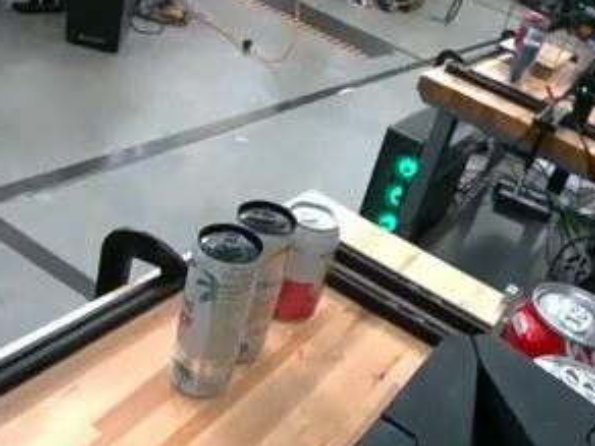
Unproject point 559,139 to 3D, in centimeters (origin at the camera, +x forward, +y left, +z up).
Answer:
(168.4, -69.9, 22.5)

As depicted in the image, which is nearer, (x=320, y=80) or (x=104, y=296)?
(x=104, y=296)

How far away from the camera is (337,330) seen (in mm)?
750

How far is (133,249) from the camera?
2.426 ft

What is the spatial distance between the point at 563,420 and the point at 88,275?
214.9 cm

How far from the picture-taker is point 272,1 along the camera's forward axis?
5489 millimetres

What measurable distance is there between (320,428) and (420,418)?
57.9cm

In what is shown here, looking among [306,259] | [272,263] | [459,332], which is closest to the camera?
[272,263]

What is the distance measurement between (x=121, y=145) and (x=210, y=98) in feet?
2.493

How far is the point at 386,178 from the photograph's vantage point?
2344mm

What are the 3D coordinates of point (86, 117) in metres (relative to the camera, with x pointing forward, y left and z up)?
(3.040, 0.876, 0.448)

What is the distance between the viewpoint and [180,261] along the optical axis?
0.734m

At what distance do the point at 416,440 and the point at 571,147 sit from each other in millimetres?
1770

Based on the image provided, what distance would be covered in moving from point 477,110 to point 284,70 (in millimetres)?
2590

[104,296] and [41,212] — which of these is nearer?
[104,296]

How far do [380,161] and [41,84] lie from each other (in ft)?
5.517

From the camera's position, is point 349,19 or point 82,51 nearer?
point 82,51

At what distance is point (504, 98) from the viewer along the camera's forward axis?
1.842 metres

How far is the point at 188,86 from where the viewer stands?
3.609 metres

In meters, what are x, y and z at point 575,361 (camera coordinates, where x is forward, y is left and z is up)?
(0.299, -0.134, -0.067)

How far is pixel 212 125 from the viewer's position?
3.276m

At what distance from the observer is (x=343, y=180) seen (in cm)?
311.5

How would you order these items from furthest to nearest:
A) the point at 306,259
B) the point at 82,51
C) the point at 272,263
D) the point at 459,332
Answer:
the point at 82,51
the point at 459,332
the point at 306,259
the point at 272,263
